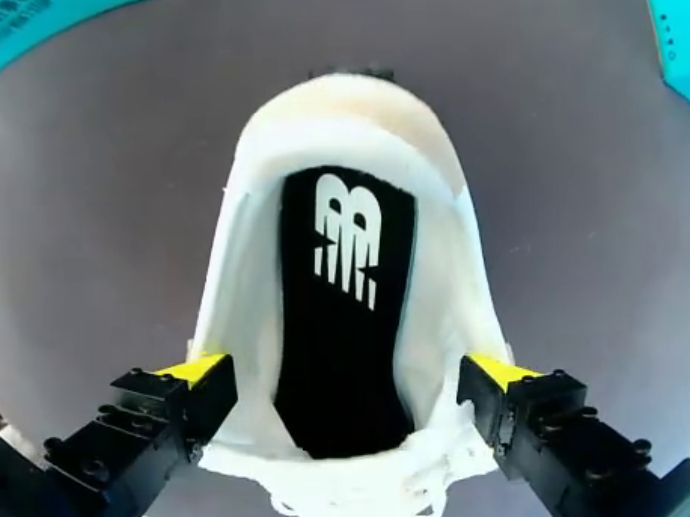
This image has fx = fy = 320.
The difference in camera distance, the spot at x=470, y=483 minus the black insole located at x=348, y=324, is 89 mm.
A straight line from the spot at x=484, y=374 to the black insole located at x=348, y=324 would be 73 mm long.
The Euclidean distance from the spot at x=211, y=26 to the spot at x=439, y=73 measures 143 mm.
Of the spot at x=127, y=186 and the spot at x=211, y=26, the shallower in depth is the spot at x=211, y=26.
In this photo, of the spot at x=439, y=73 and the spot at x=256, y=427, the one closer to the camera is the spot at x=256, y=427.
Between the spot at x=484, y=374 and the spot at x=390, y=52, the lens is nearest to the spot at x=484, y=374.
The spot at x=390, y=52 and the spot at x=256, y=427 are 198 mm apart.
